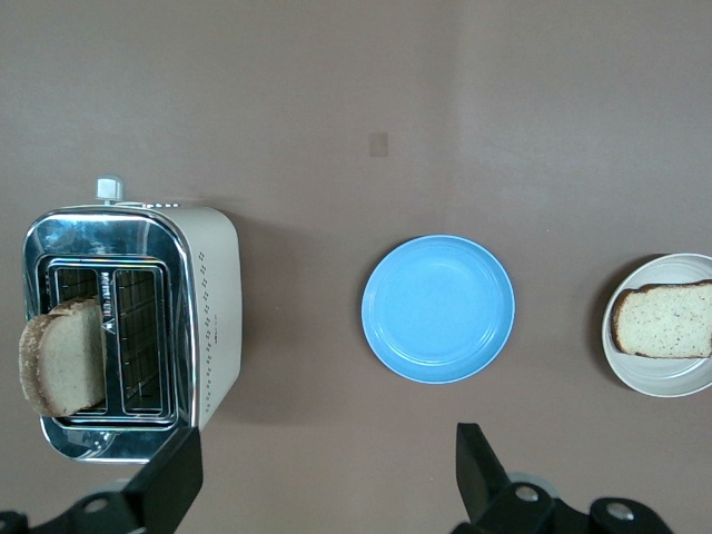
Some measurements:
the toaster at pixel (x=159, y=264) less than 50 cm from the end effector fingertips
yes
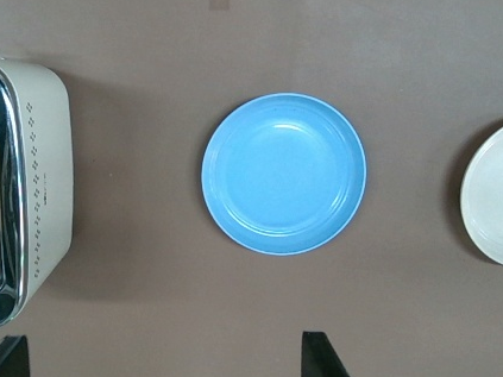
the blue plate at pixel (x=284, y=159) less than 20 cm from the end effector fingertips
no
